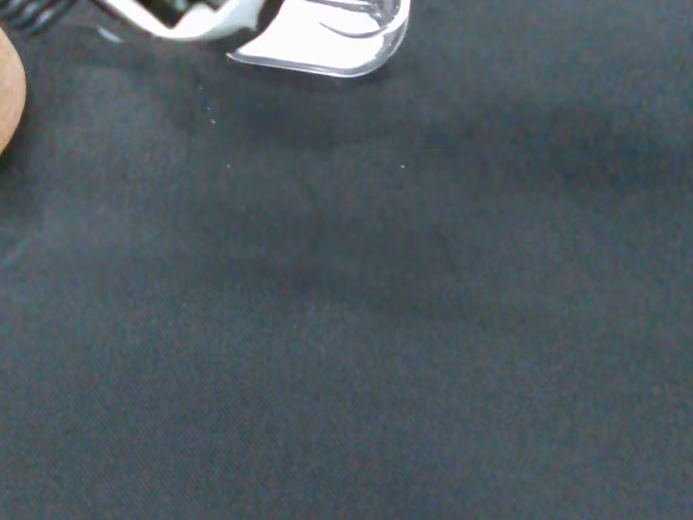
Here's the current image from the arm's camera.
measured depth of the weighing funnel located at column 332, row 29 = 8.1in
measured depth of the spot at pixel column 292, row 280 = 6.9in
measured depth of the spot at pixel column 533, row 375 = 6.3in
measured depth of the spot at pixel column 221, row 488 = 6.1in
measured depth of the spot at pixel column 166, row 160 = 7.7in
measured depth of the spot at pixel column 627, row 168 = 7.2in
